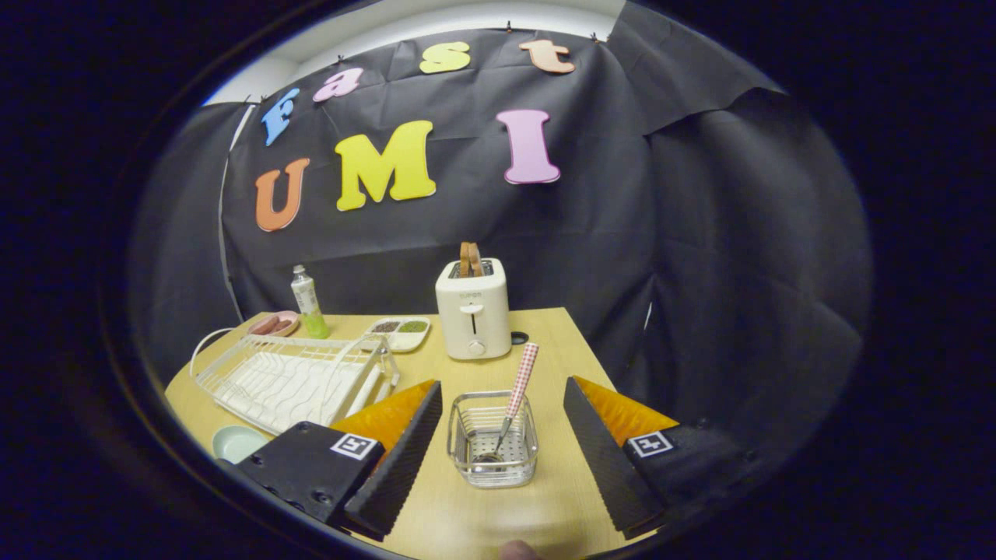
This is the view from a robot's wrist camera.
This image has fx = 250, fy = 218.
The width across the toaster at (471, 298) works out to twelve centimetres.
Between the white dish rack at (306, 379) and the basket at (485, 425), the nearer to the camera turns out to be the basket.
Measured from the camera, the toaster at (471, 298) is forty centimetres away.
